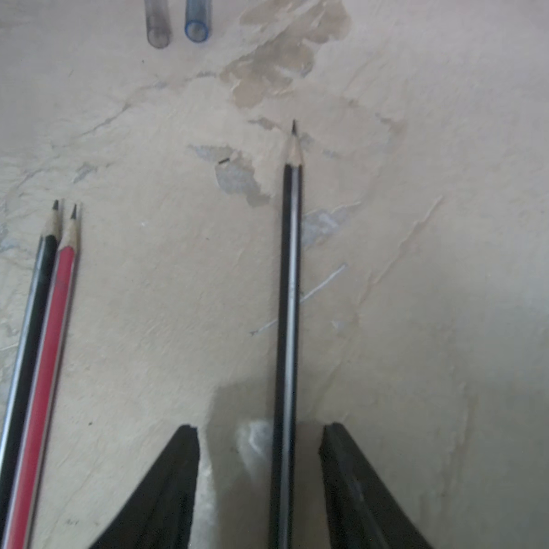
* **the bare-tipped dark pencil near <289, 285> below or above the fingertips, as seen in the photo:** Above.
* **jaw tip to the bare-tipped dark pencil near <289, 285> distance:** 5.0 centimeters.
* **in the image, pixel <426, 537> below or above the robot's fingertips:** Below.
